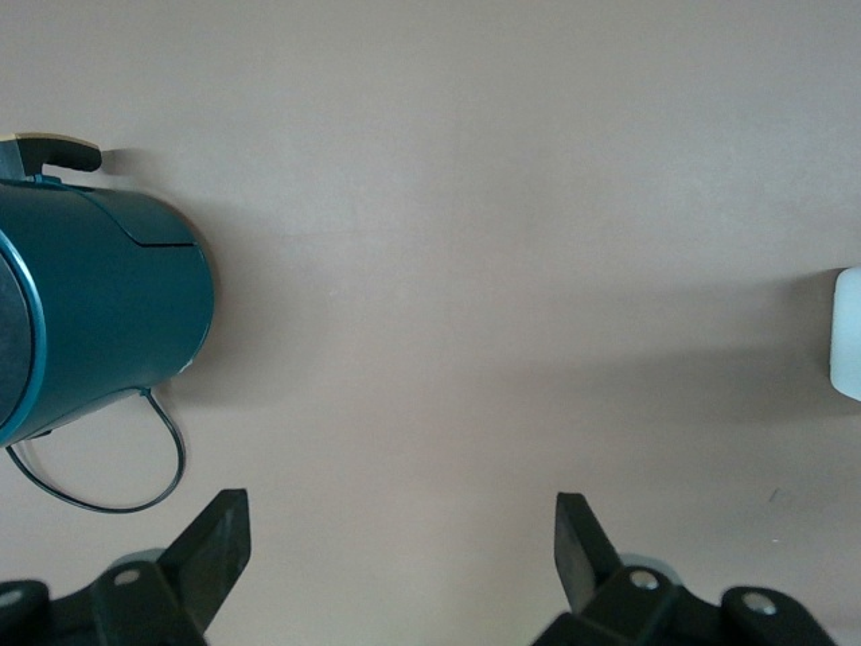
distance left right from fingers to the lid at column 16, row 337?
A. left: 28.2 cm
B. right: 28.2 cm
A
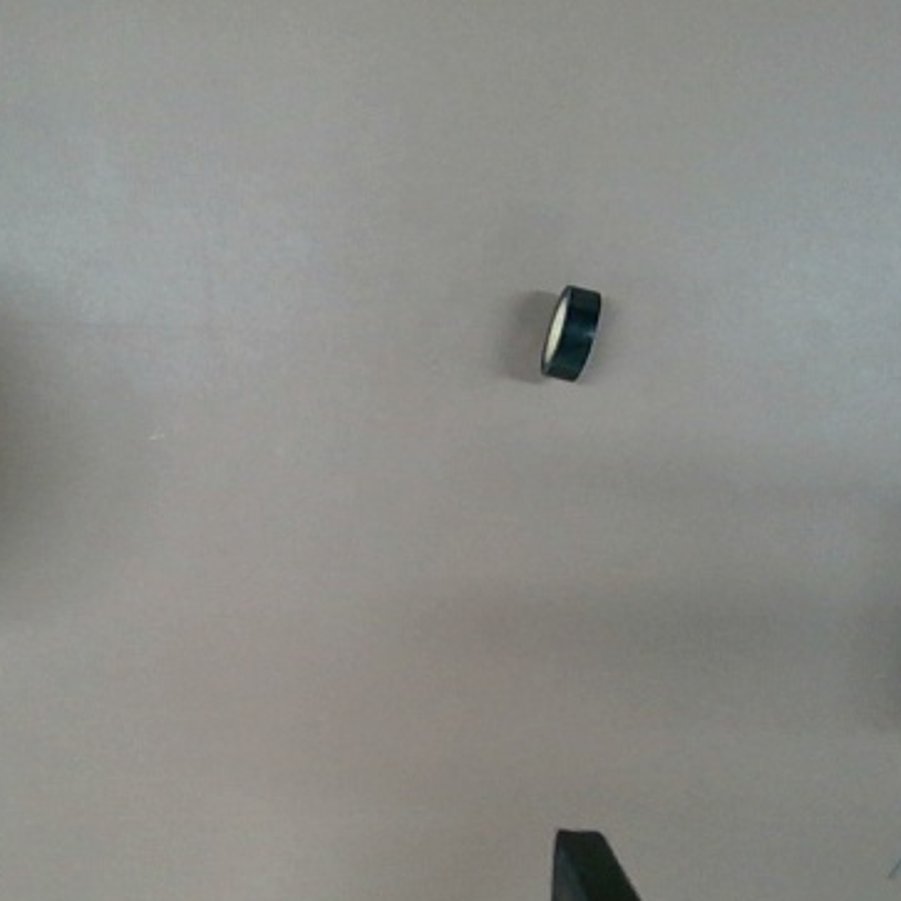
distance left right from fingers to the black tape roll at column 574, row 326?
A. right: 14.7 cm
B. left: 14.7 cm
A
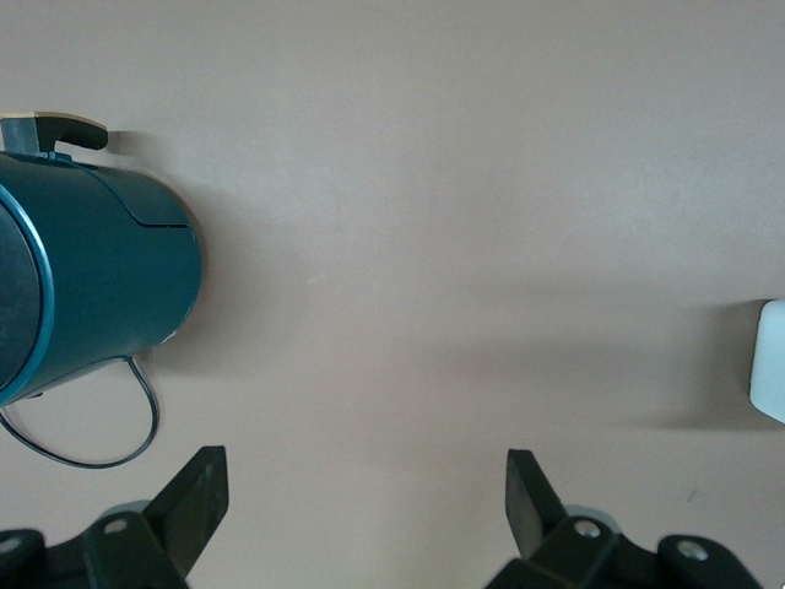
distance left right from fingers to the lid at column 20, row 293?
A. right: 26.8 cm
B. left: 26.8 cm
B
